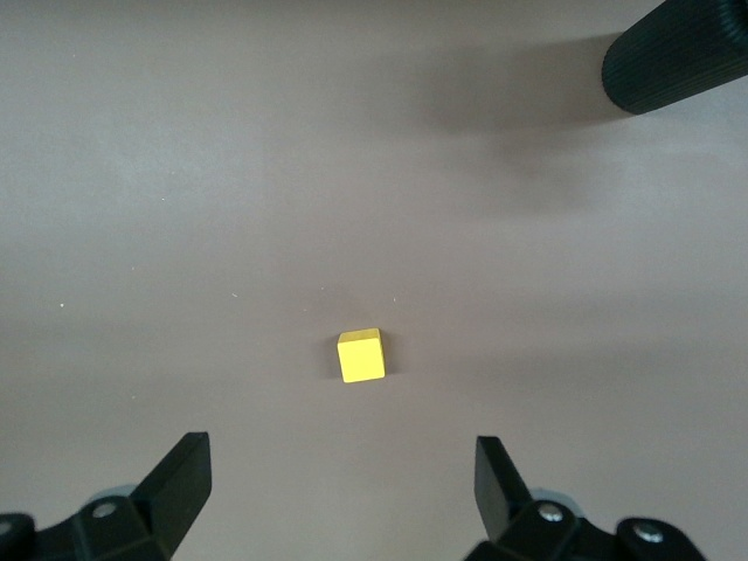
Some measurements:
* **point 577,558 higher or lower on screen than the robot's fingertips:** lower
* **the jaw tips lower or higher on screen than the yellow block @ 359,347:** lower
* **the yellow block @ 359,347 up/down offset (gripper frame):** down by 58 mm
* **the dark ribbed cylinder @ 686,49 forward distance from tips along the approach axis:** 246 mm
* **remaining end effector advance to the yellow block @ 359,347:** 359 mm
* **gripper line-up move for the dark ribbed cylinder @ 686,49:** right by 279 mm, up by 232 mm
